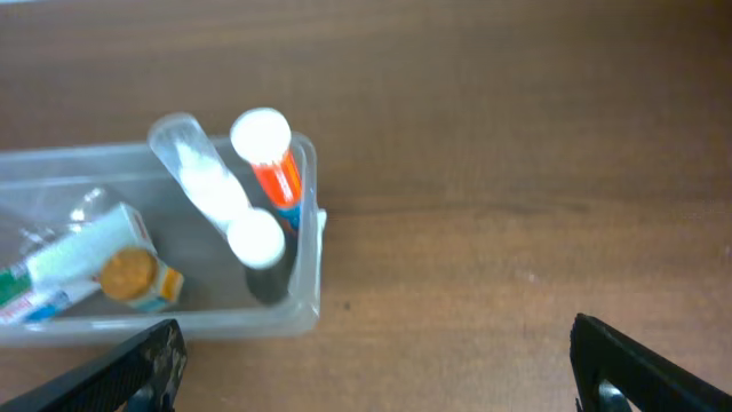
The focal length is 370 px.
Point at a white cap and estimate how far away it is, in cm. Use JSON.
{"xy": [260, 129], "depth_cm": 22.0}
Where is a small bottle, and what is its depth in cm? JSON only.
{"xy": [263, 247], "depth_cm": 21.1}
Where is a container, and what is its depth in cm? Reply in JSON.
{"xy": [49, 176], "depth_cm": 29.4}
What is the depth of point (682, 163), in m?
0.348
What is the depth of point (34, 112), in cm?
44.7
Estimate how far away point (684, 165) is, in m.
0.346
